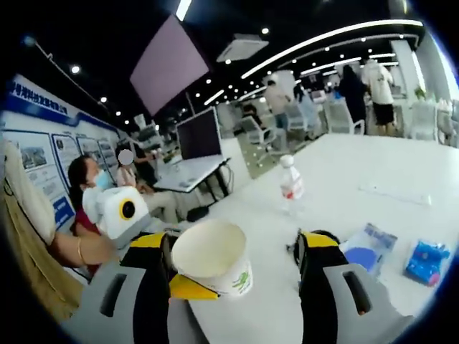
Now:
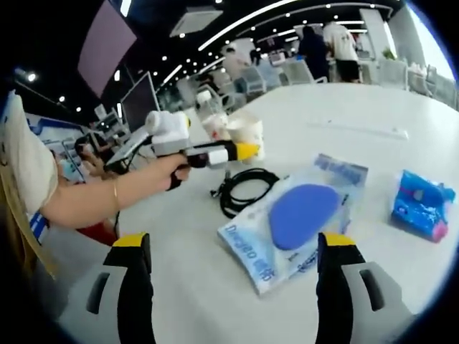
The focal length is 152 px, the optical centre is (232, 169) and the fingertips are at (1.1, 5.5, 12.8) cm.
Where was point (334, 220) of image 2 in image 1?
[370, 271]
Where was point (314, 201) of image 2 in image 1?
[361, 260]
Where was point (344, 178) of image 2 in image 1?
[381, 244]
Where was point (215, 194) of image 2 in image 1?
[290, 248]
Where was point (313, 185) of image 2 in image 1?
[361, 248]
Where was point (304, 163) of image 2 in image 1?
[355, 229]
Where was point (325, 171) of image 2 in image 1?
[370, 237]
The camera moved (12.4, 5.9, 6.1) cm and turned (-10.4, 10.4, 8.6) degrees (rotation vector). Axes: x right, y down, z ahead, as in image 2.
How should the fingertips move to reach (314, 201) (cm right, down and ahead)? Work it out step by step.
Same point in image 1: (361, 260)
Lens distortion: too large to triangulate
Estimated depth ≈ 17.8 cm
Right of the camera ≈ 10.9 cm
Down from the camera ≈ 4.3 cm
From the fingertips = (right, down, depth) - fingertips = (10.9, 4.3, 17.8) - (1.1, 5.5, 12.8) = (9.8, -1.2, 5.0) cm
Is that point where the fingertips would close? no
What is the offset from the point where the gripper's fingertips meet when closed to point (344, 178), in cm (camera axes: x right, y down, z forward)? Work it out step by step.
Same point in image 1: (381, 244)
Lens distortion: too large to triangulate
Estimated depth ≈ 17.8 cm
Right of the camera ≈ 16.3 cm
Down from the camera ≈ 1.4 cm
From the fingertips = (right, down, depth) - fingertips = (16.3, 1.4, 17.8) - (1.1, 5.5, 12.8) = (15.2, -4.1, 5.0) cm
Is that point where the fingertips would close? no
